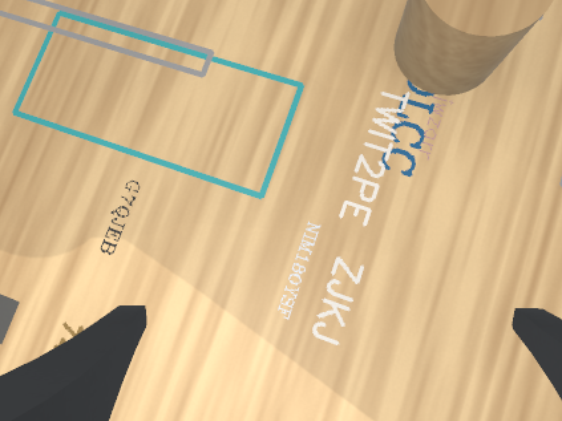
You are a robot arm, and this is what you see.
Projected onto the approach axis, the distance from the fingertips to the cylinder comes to 2.6 cm.
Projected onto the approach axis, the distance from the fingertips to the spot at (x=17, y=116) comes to 6.0 cm.
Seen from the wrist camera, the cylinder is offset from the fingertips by 3.2 cm to the right.
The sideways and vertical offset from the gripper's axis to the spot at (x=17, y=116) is 9.3 cm to the left and 3.4 cm up.
